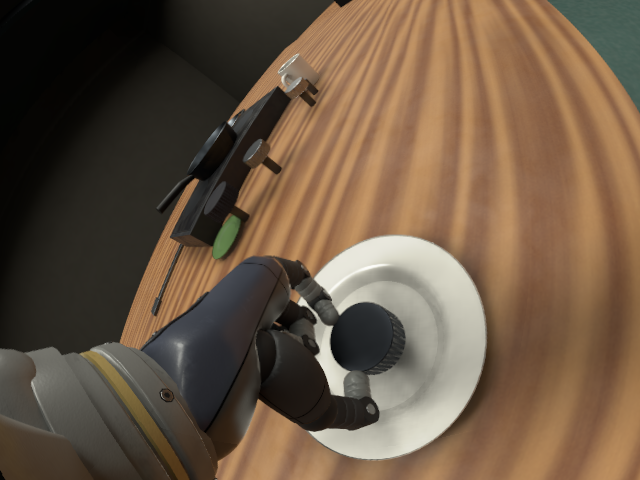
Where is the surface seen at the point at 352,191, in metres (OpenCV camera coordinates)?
(0.038, -0.057, 0.312)

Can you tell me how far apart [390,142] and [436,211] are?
130 mm

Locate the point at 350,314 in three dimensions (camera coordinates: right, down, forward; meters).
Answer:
(0.021, 0.051, 0.178)

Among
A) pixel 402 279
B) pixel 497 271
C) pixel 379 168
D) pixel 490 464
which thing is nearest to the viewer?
pixel 490 464

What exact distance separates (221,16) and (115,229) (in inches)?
215.94

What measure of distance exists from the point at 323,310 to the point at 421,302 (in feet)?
0.24

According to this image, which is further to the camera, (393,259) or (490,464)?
(393,259)

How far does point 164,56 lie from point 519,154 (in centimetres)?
853.9

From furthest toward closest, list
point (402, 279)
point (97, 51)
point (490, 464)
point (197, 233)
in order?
point (97, 51) > point (197, 233) > point (402, 279) > point (490, 464)

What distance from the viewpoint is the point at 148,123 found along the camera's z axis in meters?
5.33

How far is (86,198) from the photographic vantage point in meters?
4.37

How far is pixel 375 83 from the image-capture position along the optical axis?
0.41m

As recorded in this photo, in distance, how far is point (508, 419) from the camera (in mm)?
107

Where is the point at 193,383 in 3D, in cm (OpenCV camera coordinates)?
(-3.5, 4.0, 6.1)

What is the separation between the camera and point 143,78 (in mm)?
5063

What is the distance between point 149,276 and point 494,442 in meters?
1.21

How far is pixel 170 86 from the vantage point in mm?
5628

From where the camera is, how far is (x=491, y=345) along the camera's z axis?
140 millimetres

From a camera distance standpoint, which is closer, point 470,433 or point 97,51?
point 470,433

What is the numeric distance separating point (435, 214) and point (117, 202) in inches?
265.97

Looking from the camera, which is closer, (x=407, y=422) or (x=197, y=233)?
(x=407, y=422)

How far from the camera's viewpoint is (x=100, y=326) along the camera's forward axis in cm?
448.0

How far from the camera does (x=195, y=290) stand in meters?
0.51
